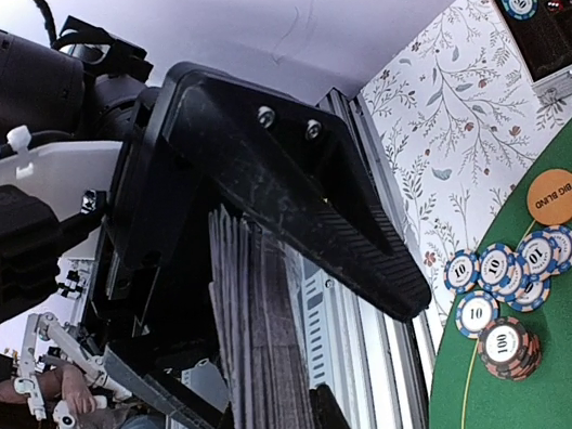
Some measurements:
Q1. Work out how far the orange button disc at pixel (554,197) is from the camera's viewpoint. Measure in mm.
A1. 242 millimeters

Q2. Tell which is farther away: point (109,280) or point (481,270).
A2. point (481,270)

Q3. What distance separates point (428,243) from the camera (mm)?
A3. 343 millimeters

Q4. Which object lies further away from the lens, point (61,117) or point (470,323)?
A4. point (470,323)

Q5. what's the real distance the orange button disc at pixel (554,197) to point (428,243)
Measure in mm.
A5. 133 millimeters

